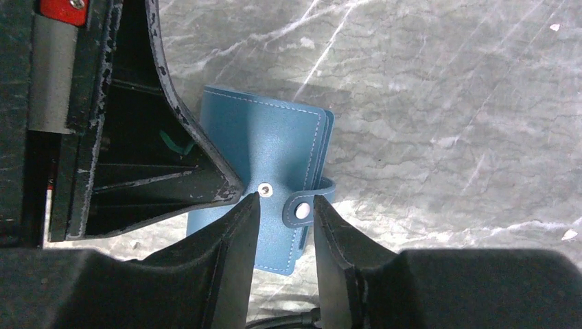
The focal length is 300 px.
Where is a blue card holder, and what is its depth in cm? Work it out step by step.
Pixel: (270, 133)
Endpoints: (267, 98), (268, 271)
Size in pixels = sqrt((268 - 267)**2 + (271 - 98)**2) = 173 px
Real size ~ 10.5 cm
Depth = focal length * real size / size in pixels = 300 * 10.5 / 173 = 18.2 cm
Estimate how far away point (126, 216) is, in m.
0.125
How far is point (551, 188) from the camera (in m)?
0.191
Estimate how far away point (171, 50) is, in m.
0.181
